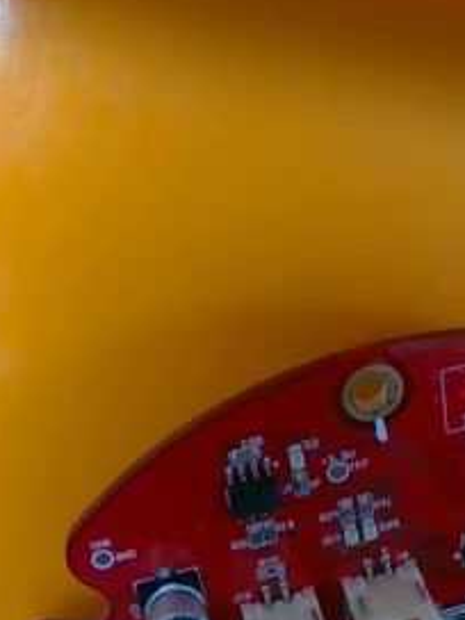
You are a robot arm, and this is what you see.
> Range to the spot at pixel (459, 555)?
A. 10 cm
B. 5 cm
A
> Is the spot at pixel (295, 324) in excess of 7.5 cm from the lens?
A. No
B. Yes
B
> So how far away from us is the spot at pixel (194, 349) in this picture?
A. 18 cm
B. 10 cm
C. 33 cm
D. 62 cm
B
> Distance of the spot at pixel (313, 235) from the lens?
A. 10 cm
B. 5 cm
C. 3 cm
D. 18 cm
A
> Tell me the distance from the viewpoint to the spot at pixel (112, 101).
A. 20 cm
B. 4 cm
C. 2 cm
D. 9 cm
D
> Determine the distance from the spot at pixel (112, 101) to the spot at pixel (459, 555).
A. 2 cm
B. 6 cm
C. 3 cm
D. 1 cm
B
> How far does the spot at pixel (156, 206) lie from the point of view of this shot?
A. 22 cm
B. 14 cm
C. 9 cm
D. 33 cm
C
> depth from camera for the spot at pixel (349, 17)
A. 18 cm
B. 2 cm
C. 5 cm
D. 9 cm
D
